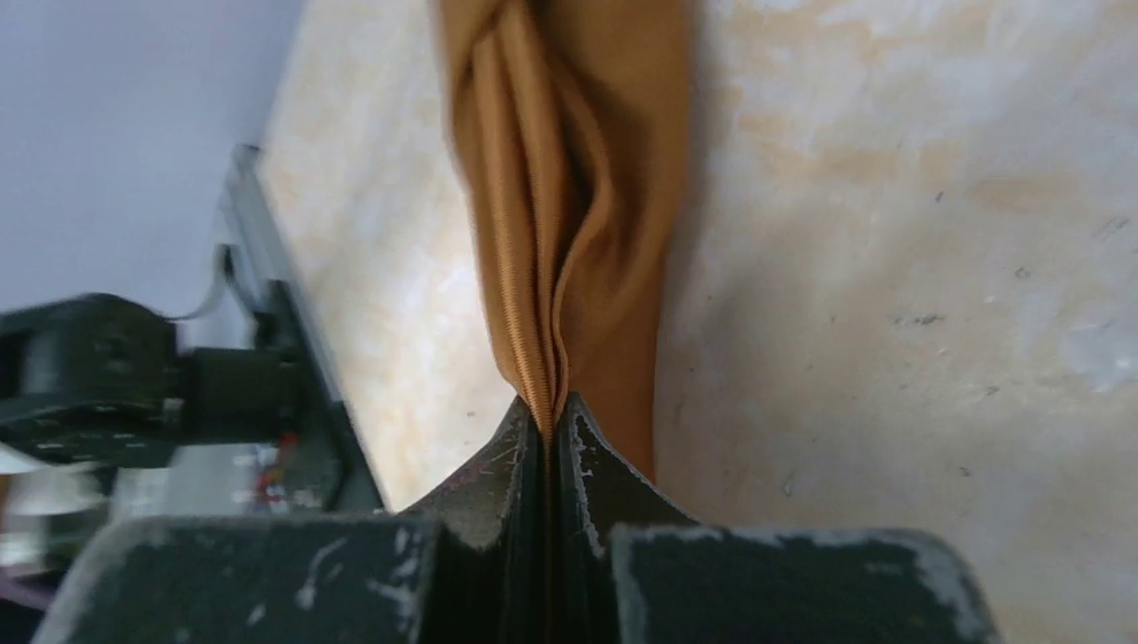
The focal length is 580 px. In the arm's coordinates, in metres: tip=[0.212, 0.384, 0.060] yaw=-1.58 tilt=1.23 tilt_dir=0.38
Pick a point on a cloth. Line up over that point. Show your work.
Cloth: pixel (566, 67)
Where the gripper would land: (670, 412)
Error right in the picture ≈ -0.002 m
Error up in the picture ≈ 0.101 m
Picture right, in the arm's axes = (cos(yaw), sin(yaw)) = (cos(-1.58), sin(-1.58)) = (-0.009, -1.000)
Picture up, in the arm's axes = (-sin(yaw), cos(yaw)) = (1.000, -0.009)
Move = error right * picture right + error up * picture up = -0.002 * (-0.009, -1.000) + 0.101 * (1.000, -0.009) = (0.101, 0.001) m
Target = tip + move = (0.212, 0.384) + (0.101, 0.001) = (0.313, 0.385) m
Length of the move = sqrt(0.101^2 + 0.001^2) = 0.101 m
Already lined up (within 0.02 m)? 0.101 >= 0.02, so no
